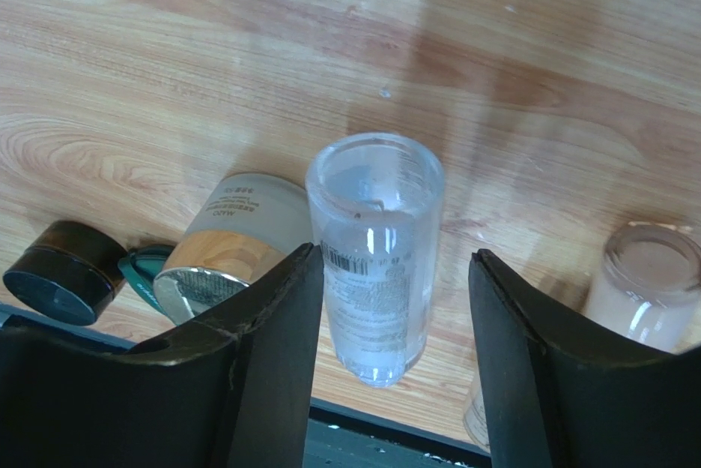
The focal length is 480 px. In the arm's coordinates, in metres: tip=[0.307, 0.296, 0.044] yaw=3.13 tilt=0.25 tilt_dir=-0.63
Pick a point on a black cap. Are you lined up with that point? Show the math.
Black cap: pixel (64, 279)
Where the gripper would land: (399, 252)
Gap right in the image ≈ -0.159 m
Gap up in the image ≈ -0.059 m
Image right, in the arm's axes = (cos(yaw), sin(yaw)) = (cos(3.13), sin(3.13)) = (-1.000, 0.012)
Image up, in the arm's axes = (-sin(yaw), cos(yaw)) = (-0.012, -1.000)
Move = gap right × image right + gap up × image up = -0.159 × (-1.000, 0.012) + (-0.059) × (-0.012, -1.000) = (0.160, 0.057) m
New position = tip + move = (0.307, 0.296) + (0.160, 0.057) = (0.467, 0.353) m
Length of the move = √(0.160² + 0.057²) = 0.170 m
Lined up (within 0.02 m)? 0.170 ≥ 0.02, so no
